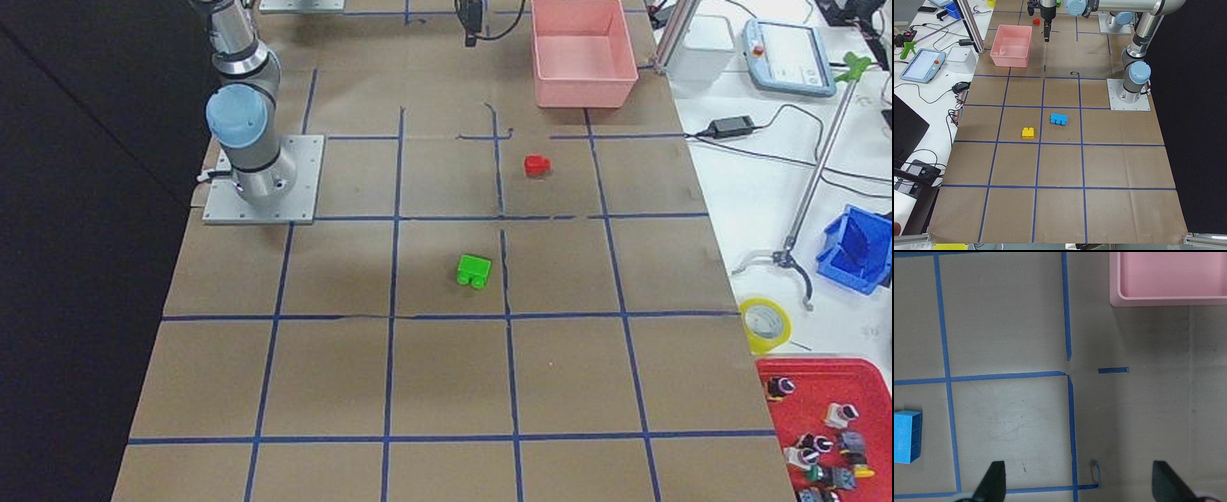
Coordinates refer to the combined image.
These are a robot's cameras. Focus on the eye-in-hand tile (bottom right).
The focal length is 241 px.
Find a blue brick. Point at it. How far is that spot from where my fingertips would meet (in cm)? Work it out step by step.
Where the fingertips would meet: at (1080, 464), depth ~ 16.0 cm
Blue brick: at (907, 437), depth ~ 45.3 cm
Forward = object depth - fingertip depth = 45.3 - 16.0 = 29.3 cm
Right of the fingertips ~ -30.4 cm
Down from the fingertips ~ 5.4 cm
Straight-line distance = sqrt(forward**2 + right**2 + down**2) = sqrt(29.3**2 + (-30.4)**2 + 5.4**2) = 42.6 cm
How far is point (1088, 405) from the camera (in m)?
0.481
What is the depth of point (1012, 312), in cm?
46.2
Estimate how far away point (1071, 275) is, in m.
0.455
